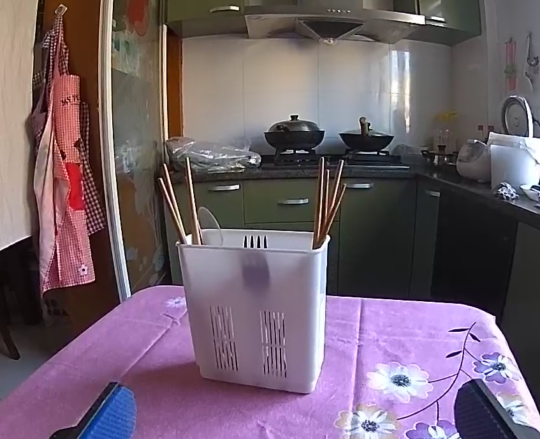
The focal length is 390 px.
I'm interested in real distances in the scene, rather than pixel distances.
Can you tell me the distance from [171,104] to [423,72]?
157.9 centimetres

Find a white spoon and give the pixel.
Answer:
[209,225]

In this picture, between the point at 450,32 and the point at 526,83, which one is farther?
the point at 450,32

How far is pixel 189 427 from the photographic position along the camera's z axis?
330 millimetres

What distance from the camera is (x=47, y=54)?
1225mm

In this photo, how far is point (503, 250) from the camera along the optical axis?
109.3 cm

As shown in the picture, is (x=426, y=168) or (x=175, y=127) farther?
(x=175, y=127)

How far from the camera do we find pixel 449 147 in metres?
2.193

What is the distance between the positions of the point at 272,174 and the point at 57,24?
1203 mm

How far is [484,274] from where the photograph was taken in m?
1.223

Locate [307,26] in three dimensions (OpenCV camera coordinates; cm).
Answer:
(19.1, -107.6, 198.6)

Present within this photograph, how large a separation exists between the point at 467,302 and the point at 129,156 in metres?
1.470

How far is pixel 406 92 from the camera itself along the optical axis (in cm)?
233.5

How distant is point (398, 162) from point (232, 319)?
1.889 metres

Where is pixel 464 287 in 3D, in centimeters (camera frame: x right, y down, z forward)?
(75.6, 24.6, 138.0)

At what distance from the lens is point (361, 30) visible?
206.4 centimetres

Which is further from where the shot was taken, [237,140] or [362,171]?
[237,140]

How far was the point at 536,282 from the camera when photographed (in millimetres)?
908
